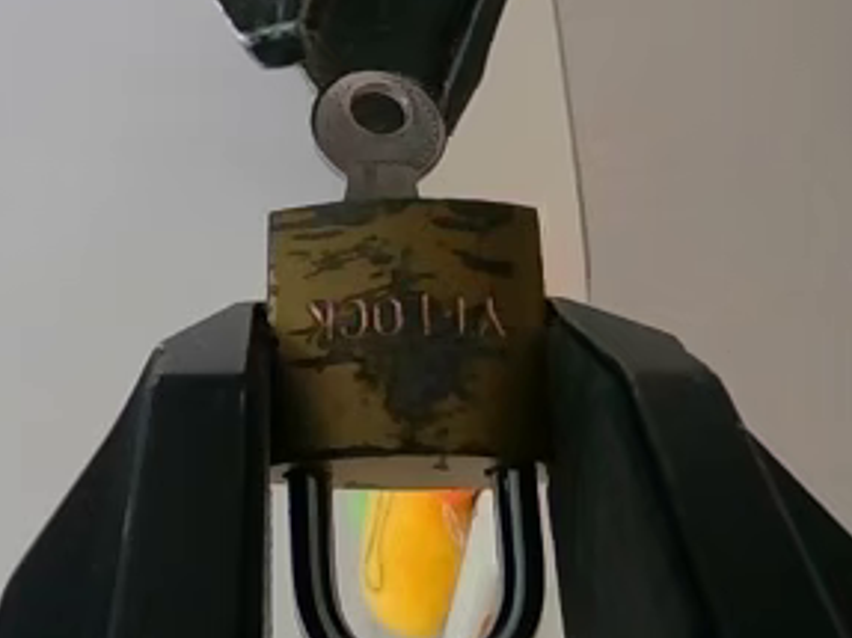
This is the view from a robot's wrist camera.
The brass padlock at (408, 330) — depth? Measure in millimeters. 92 mm
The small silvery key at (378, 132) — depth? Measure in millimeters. 105 mm
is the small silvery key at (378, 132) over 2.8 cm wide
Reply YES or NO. NO
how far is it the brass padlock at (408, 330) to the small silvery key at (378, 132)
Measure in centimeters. 2.1 cm
